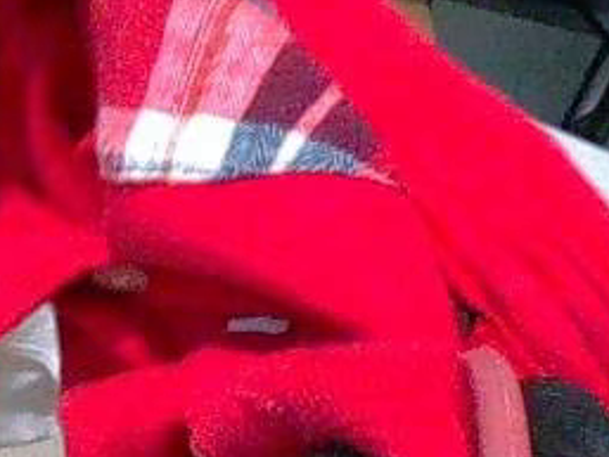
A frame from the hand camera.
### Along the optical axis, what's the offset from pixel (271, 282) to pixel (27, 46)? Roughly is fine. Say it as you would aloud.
eight centimetres

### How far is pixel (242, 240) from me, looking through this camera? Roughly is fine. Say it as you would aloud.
twelve centimetres

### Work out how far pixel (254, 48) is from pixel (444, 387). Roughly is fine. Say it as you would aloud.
seven centimetres

